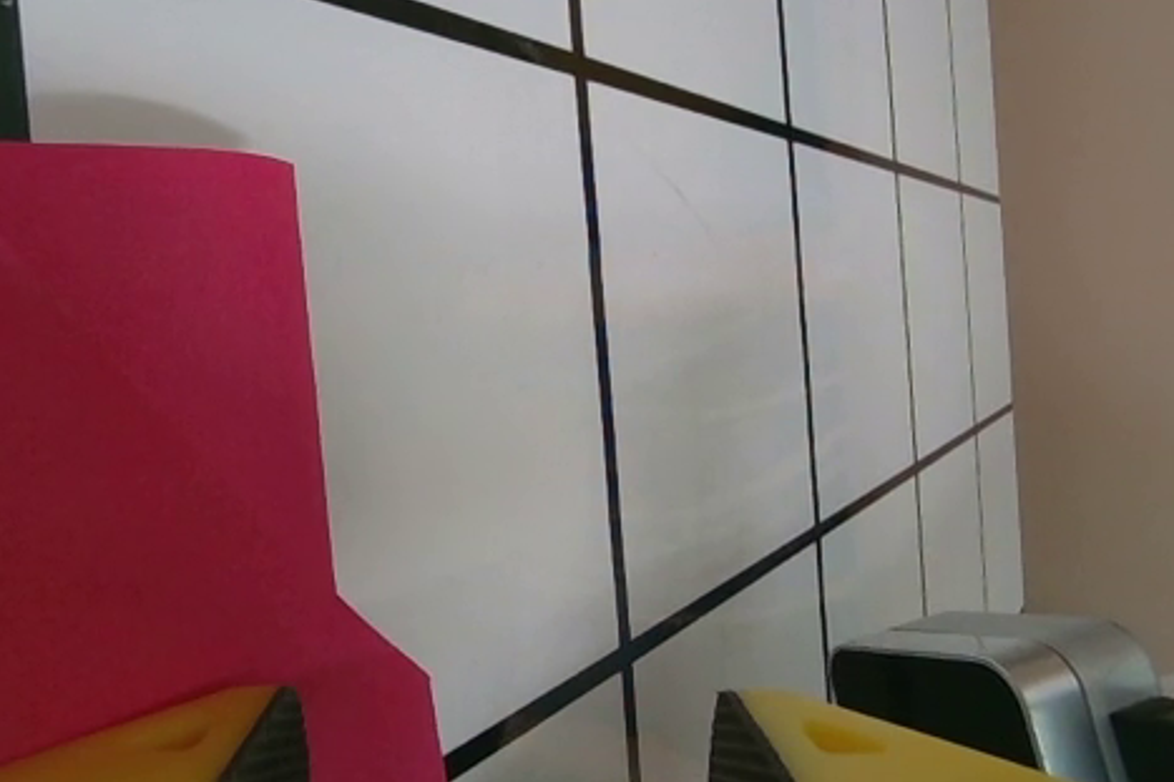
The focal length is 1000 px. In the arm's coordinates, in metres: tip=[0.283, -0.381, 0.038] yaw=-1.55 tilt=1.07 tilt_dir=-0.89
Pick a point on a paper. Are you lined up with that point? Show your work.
Paper: pixel (23, 468)
Where the gripper would land, going straight down: (364, 707)
Error right in the image ≈ -0.037 m
Error up in the image ≈ 0.025 m
Image right, in the arm's axes = (cos(yaw), sin(yaw)) = (cos(-1.55), sin(-1.55)) = (0.021, -1.000)
Image up, in the arm's axes = (-sin(yaw), cos(yaw)) = (1.000, 0.021)
Move = error right * image right + error up * image up = -0.037 * (0.021, -1.000) + 0.025 * (1.000, 0.021) = (0.024, 0.038) m
Goal = tip + move = (0.283, -0.381) + (0.024, 0.038) = (0.307, -0.343) m
Length of the move = sqrt(0.024^2 + 0.038^2) = 0.045 m
Lined up (within 0.02 m)? 0.045 >= 0.02, so no
